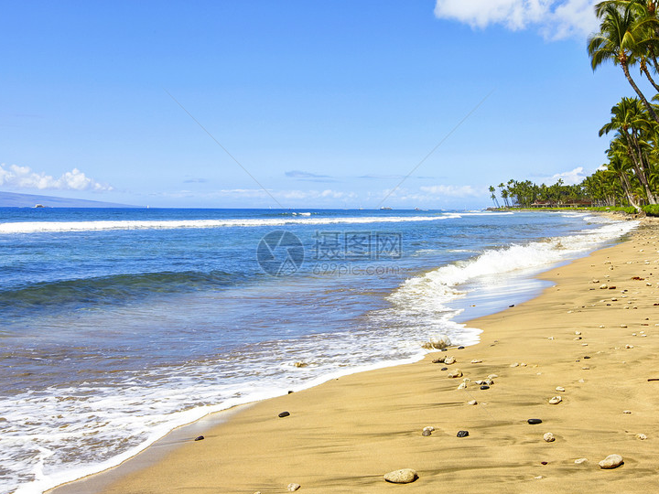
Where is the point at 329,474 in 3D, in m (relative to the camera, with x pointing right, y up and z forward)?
(0.00, -1.52, 3.21)

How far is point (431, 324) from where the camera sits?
901 centimetres

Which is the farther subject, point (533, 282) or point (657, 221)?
point (657, 221)

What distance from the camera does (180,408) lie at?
502cm

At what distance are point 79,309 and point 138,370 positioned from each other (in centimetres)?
613

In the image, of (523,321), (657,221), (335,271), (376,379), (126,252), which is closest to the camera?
(376,379)

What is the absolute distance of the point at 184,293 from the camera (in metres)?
14.1

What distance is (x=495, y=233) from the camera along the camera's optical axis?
4280 centimetres

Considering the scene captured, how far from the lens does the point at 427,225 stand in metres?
65.8

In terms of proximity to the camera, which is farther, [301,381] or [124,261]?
[124,261]

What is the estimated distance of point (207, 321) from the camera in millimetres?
10040

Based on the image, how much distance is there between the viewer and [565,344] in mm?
6165

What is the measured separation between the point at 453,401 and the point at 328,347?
3.43 m

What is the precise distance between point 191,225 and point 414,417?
6291cm

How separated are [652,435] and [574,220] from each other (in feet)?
253

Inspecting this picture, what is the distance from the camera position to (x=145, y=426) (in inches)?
178

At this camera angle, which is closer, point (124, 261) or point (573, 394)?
point (573, 394)

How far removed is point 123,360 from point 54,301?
6.85 m

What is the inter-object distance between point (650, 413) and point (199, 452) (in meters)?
3.49

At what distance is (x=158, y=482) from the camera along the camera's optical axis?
3379 mm

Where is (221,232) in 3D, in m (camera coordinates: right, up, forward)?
(-10.63, 1.39, 47.93)

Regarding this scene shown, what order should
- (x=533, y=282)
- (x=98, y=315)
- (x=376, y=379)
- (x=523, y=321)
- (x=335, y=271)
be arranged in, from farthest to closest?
(x=335, y=271) → (x=533, y=282) → (x=98, y=315) → (x=523, y=321) → (x=376, y=379)

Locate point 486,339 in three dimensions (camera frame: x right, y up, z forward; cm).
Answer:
(233, -138, 718)
